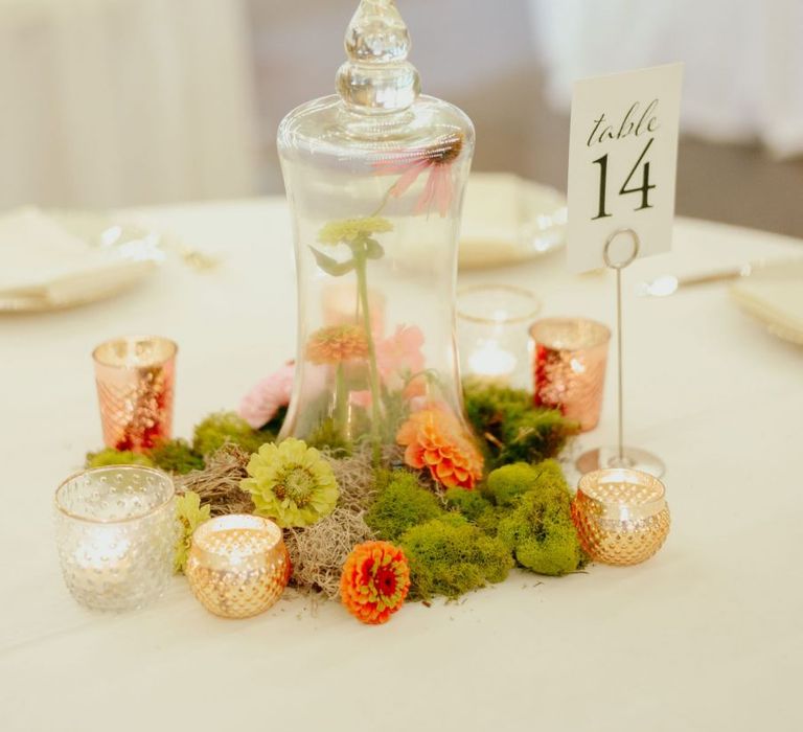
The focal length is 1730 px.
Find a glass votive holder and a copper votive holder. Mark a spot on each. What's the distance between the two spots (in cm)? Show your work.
Glass votive holder: pixel (116, 535), depth ≈ 105.0 cm
Copper votive holder: pixel (135, 390), depth ≈ 122.0 cm
Difference across the image ≈ 8.7 cm
Depth difference = 122.0 − 105.0 = 17.0 cm
Straight-line distance = √(difference across the image² + depth difference²) = √(8.7² + 17.0²) = 19.1 cm
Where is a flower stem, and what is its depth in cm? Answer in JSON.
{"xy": [371, 353], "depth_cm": 115.7}
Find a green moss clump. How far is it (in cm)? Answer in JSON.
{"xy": [514, 425], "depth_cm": 123.8}
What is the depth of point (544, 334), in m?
1.330
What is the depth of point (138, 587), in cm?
106.6
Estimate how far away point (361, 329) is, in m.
1.152
